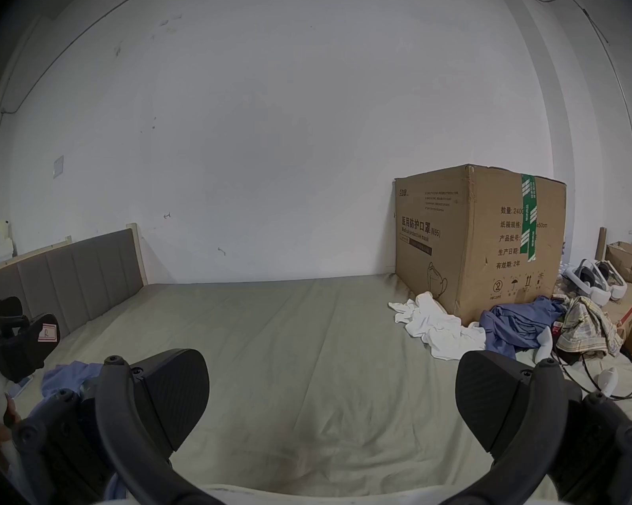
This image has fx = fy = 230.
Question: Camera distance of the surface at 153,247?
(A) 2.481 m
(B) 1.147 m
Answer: B

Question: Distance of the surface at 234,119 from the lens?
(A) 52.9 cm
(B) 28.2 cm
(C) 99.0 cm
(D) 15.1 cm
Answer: C

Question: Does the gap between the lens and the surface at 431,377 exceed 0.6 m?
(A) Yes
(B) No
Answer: B

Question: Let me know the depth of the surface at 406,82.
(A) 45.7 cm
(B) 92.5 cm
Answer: B

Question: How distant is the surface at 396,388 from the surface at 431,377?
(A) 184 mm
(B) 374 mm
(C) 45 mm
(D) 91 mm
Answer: D

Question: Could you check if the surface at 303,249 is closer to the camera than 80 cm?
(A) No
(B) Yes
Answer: A

